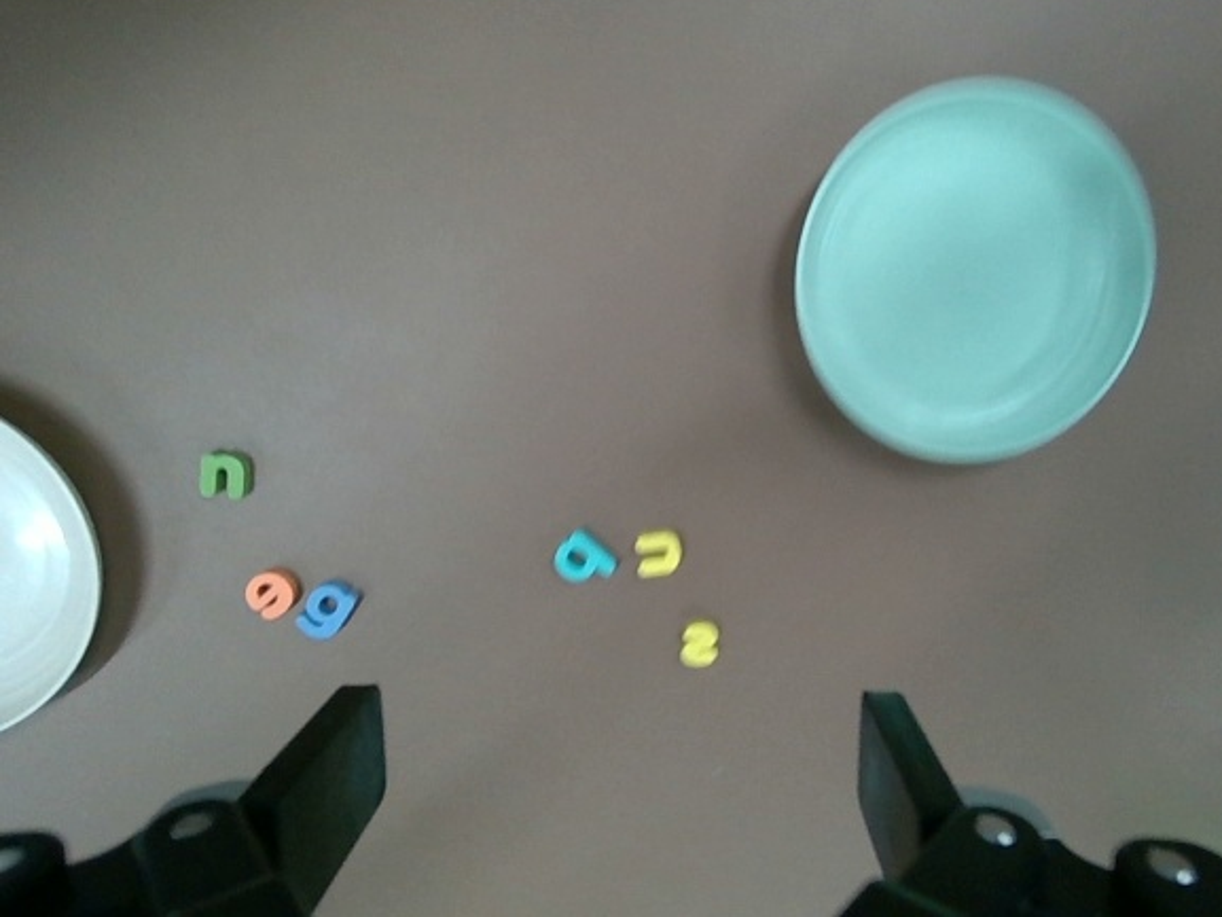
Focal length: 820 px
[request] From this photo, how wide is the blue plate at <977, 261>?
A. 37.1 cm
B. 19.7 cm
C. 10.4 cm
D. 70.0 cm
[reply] B
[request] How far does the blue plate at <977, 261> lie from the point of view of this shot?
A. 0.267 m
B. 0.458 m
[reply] B
